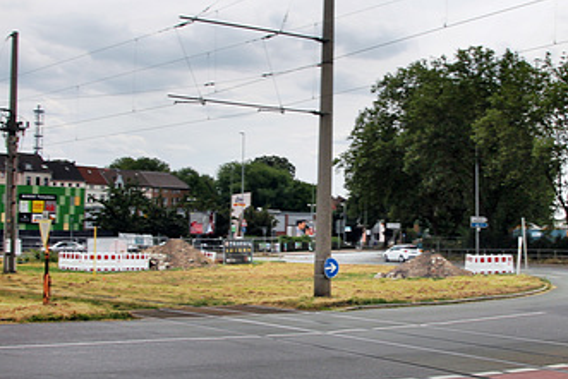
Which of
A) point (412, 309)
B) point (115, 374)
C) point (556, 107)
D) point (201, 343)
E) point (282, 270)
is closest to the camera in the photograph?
point (115, 374)

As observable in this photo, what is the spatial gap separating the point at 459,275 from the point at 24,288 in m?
20.5

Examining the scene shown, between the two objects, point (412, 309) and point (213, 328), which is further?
point (412, 309)

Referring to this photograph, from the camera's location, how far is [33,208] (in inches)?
1733

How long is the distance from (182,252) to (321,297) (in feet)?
86.8

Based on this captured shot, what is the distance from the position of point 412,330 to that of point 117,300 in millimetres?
10654

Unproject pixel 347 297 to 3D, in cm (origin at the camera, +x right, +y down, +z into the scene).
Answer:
(199, 339, 2403)

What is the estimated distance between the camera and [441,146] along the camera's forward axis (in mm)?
62889

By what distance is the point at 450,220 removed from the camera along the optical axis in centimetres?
7303

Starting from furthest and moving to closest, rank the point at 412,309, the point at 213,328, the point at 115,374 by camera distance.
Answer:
the point at 412,309, the point at 213,328, the point at 115,374

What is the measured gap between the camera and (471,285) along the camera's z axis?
30.8 meters

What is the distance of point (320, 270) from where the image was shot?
921 inches

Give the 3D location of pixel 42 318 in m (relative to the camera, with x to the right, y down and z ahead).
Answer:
(-5.38, 2.91, 18.08)

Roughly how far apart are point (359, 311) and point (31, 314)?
8.35 m

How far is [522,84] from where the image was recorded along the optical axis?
62102mm

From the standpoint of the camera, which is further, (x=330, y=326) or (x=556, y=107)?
(x=556, y=107)

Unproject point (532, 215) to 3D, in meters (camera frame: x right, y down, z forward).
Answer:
(20.77, 2.13, 62.63)

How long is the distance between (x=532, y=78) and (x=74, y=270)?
3888cm

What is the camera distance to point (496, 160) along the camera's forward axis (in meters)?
57.1

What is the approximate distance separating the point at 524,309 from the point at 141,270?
2896 cm

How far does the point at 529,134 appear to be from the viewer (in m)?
57.9

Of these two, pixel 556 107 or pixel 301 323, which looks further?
pixel 556 107

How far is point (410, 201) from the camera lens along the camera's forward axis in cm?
6985
